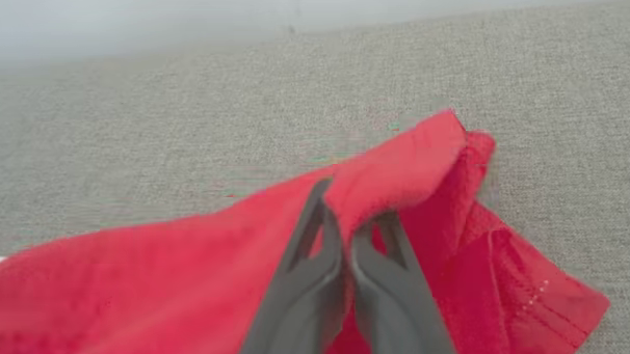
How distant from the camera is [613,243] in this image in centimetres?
17.2

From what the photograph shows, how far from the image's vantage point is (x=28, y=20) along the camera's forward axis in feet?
1.671

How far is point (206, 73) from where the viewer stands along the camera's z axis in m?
0.317

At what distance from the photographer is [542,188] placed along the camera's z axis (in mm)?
194

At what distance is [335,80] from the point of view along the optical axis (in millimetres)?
275

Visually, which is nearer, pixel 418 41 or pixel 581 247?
pixel 581 247

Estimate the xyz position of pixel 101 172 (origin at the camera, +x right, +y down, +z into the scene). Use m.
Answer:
(-0.108, -0.002, 0.269)

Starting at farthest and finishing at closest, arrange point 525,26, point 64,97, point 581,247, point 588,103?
point 64,97 → point 525,26 → point 588,103 → point 581,247

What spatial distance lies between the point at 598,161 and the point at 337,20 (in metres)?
0.310

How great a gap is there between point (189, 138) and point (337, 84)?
83 mm

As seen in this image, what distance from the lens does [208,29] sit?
1.607ft

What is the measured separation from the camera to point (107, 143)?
286 mm

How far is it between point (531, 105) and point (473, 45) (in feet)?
0.199

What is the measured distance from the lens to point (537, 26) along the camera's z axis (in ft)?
0.887

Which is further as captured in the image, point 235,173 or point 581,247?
point 235,173

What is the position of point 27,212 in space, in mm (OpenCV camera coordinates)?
(-141, 17, 262)

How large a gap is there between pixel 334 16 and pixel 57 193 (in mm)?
286

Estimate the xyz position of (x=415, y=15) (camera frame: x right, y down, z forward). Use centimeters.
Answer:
(8.9, -14.5, 44.2)

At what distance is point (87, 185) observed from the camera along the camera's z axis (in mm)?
266

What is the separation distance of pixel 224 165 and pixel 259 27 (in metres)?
0.266

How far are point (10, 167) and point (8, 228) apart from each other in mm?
50

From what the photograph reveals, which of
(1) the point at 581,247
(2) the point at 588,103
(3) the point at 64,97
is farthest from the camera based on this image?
(3) the point at 64,97

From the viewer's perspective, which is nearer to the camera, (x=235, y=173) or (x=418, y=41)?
(x=235, y=173)
